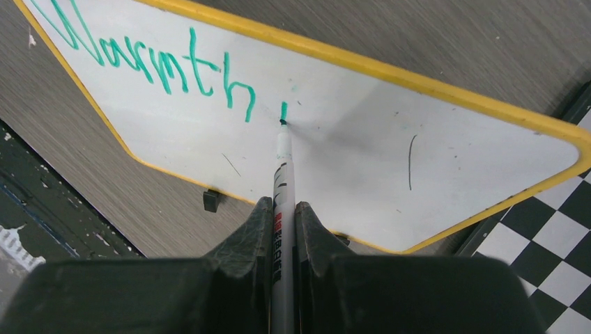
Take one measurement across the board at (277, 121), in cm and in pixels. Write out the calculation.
Actual size ≈ 28.8 cm
Edges: (49, 46), (518, 201)
Size in pixels = √((518 - 49)² + (201 - 46)²) = 494 px
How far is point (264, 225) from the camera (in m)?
0.108
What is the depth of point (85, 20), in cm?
15.6
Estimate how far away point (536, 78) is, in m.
0.283
